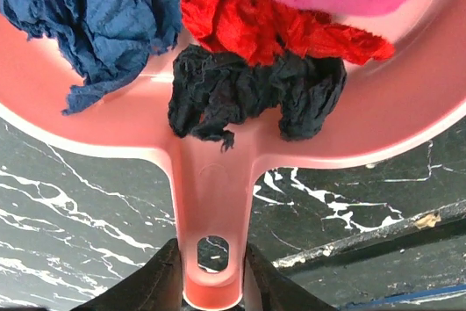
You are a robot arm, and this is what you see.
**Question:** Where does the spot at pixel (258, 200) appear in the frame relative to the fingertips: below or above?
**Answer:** Above

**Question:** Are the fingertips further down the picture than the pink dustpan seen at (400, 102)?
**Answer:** Yes

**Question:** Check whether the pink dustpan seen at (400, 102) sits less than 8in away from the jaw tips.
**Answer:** Yes

